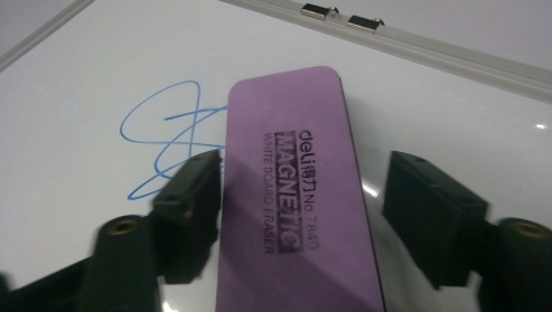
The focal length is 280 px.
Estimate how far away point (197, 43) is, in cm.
19.5
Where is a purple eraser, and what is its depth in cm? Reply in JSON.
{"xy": [297, 267], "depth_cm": 7.7}
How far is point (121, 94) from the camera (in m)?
0.187
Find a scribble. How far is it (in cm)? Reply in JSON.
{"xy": [185, 133], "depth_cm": 15.9}
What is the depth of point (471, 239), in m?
0.062
